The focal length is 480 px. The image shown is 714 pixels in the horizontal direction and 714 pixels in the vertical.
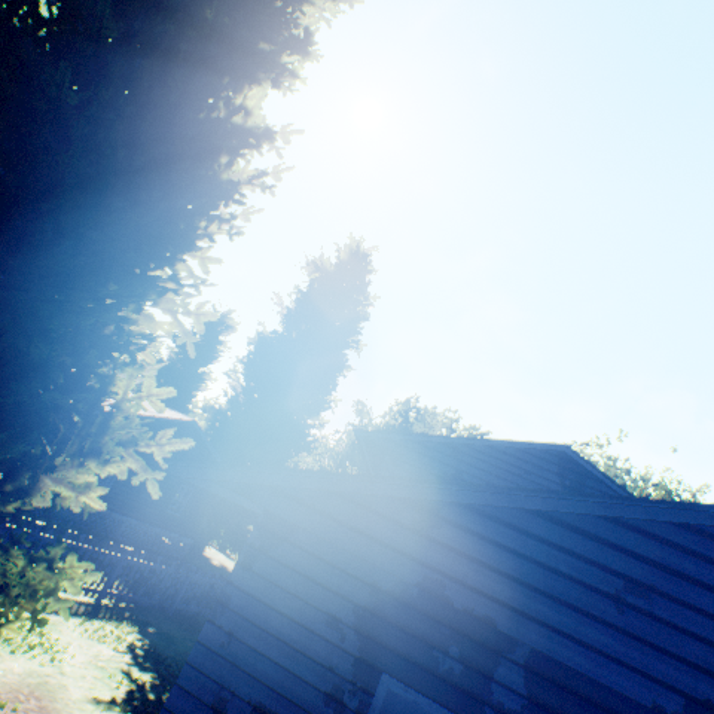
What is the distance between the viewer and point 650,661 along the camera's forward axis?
17.4 feet

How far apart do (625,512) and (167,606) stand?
52.6 feet

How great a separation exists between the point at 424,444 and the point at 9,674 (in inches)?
471

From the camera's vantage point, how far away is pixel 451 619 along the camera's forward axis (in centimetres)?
559

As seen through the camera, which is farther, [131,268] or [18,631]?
[131,268]

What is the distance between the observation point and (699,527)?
578cm

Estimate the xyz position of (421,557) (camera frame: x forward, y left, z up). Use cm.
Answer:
(588, -76, -239)

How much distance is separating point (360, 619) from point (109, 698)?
288 inches

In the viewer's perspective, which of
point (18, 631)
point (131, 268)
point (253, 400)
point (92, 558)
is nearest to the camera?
point (18, 631)

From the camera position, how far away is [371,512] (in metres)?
6.13

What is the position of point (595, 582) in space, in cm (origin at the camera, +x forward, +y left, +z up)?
(563, -268, -254)

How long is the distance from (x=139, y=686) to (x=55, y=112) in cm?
1148

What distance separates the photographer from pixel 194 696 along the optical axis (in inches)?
216

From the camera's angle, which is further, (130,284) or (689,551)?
(130,284)

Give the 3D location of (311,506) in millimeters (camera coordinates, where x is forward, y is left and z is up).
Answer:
(6220, 604, -1919)

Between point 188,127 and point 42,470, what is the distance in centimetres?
459

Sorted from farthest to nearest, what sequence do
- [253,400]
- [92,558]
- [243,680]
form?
[253,400] > [92,558] > [243,680]

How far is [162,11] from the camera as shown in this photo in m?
6.20

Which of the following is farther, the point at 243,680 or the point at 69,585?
the point at 69,585

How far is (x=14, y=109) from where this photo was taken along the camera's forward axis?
555 centimetres

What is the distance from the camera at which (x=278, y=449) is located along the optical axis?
3115 centimetres

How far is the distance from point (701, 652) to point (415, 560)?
3029 mm

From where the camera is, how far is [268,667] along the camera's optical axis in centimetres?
554
